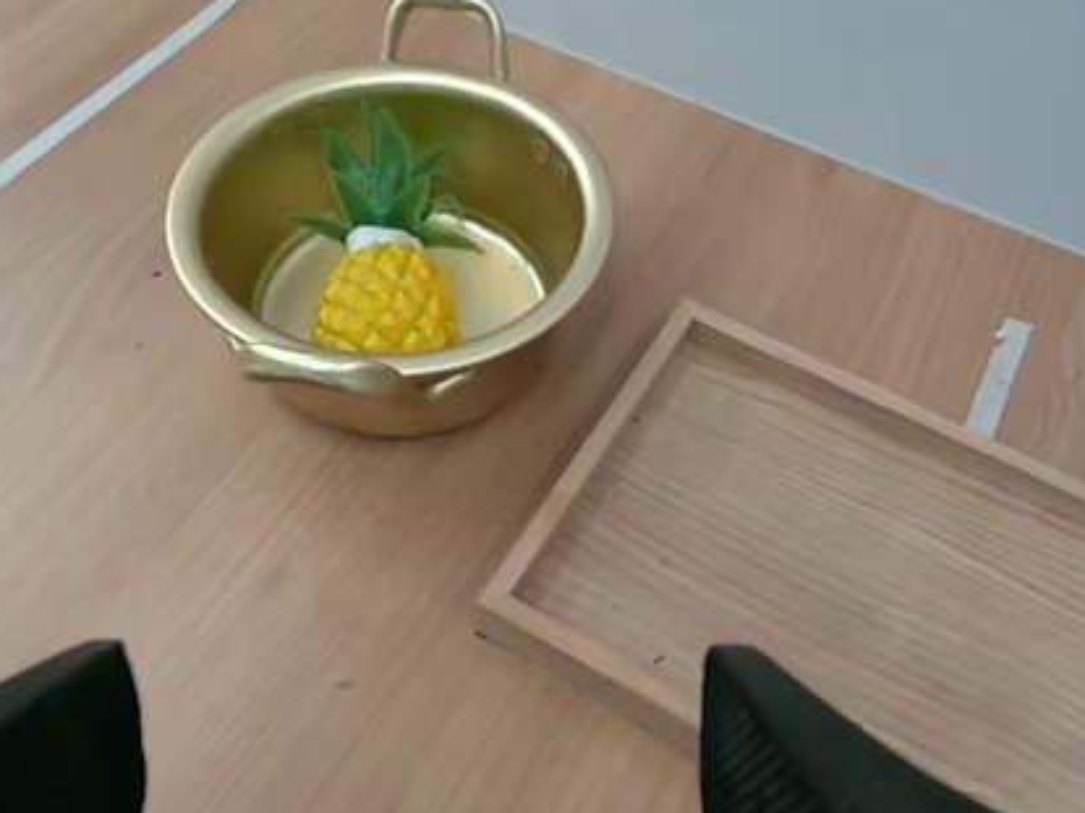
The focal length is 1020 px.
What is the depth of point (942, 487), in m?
0.389
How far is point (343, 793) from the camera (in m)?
0.324
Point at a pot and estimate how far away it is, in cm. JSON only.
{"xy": [524, 171], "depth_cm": 43.4}
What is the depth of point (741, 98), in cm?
51.4
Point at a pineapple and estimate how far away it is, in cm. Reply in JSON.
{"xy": [385, 301], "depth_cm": 36.7}
